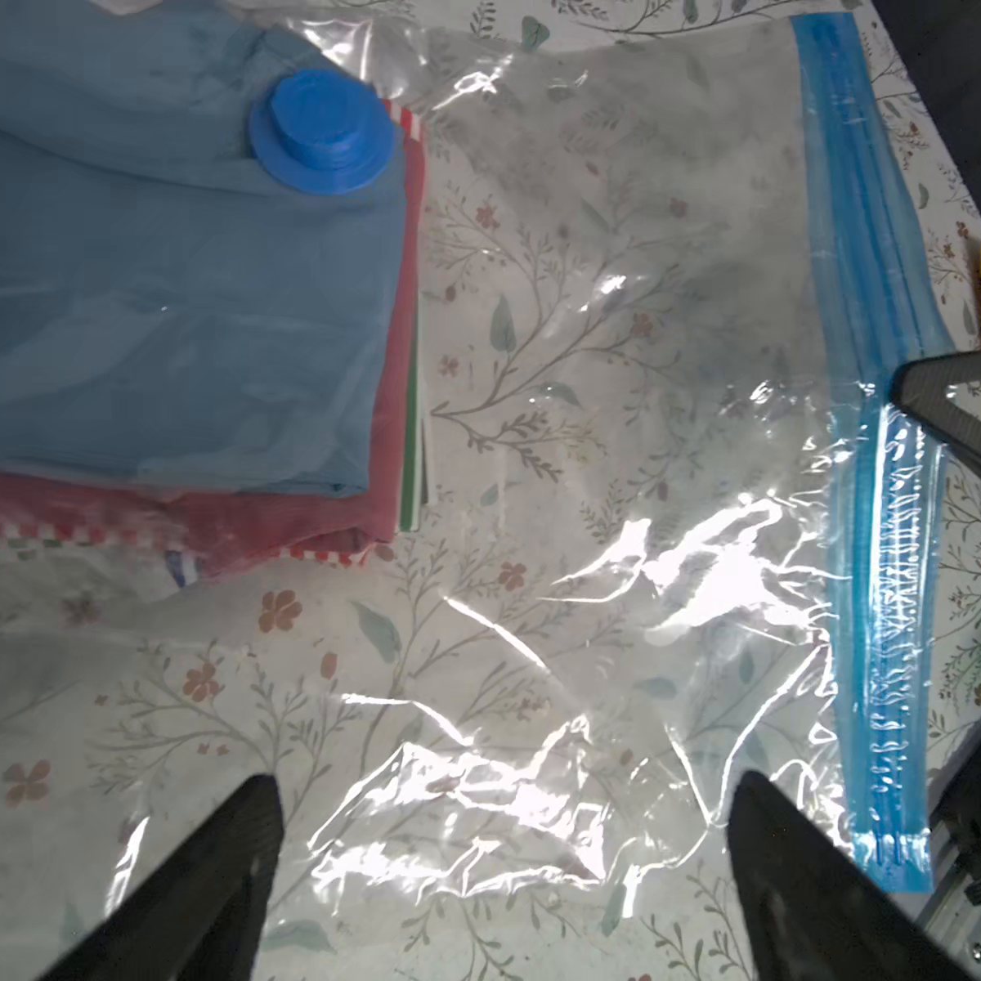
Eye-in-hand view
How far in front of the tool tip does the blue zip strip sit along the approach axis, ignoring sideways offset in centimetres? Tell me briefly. Something like 16.8 centimetres.
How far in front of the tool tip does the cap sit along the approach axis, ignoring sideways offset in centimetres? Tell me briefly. Something like 16.9 centimetres.
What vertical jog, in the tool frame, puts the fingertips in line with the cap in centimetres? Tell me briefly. 10.6 centimetres up in the wrist view.
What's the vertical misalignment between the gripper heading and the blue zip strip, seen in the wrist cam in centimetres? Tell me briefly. Jog 7.4 centimetres up.
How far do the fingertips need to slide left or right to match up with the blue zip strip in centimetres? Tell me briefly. About 13.9 centimetres right, I think.
